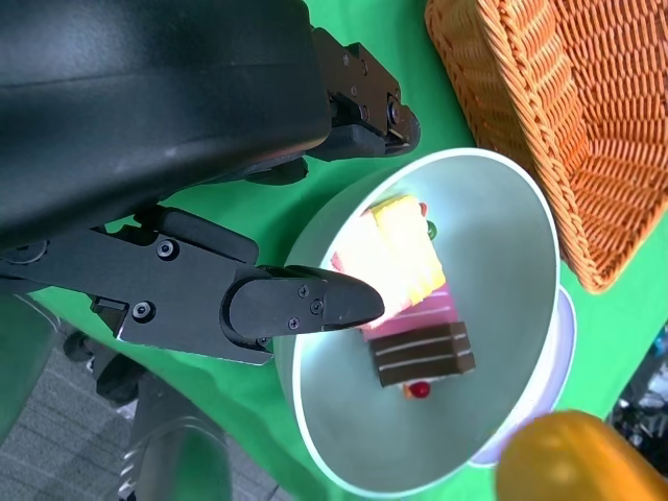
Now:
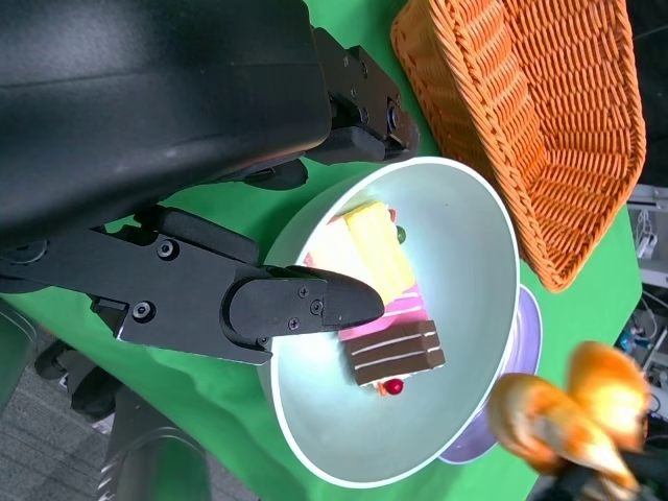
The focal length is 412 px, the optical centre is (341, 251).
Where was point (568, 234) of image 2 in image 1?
[610, 231]
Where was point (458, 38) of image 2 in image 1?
[503, 16]
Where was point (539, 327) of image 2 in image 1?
[573, 327]
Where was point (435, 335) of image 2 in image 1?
[466, 338]
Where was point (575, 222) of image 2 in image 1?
[619, 218]
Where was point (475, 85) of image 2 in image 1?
[519, 68]
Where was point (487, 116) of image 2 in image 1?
[531, 103]
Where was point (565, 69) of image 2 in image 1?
[614, 51]
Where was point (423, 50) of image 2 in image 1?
[461, 31]
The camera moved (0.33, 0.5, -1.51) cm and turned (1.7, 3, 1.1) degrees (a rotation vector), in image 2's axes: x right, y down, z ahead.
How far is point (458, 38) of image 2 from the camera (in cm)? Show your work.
Match in image 1: (503, 16)
Lens distortion: small
Without the rotation = (503, 16) rotated by (-1.7, -3, -1.1) degrees = (472, 33)
Disparity in x = 472 - 458 = 14 px
Pixels from centre = 472 - 341 = 131 px
Depth = (focal length * move right - pixels from centre * move ahead) / disparity = (412 * 0.33 - 131 * (-1.51)) / 14 = (135.96 - (-197.81)) / 14 = 333.77 / 14 = 23.8 cm
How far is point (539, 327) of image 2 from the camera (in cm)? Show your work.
Match in image 1: (573, 327)
Lens distortion: small
Without the rotation = (573, 327) rotated by (-1.7, -3, -1.1) degrees = (548, 333)
Disparity in x = 548 - 539 = 9 px, too small to triangulate
Estimated depth ~ 46.6 cm
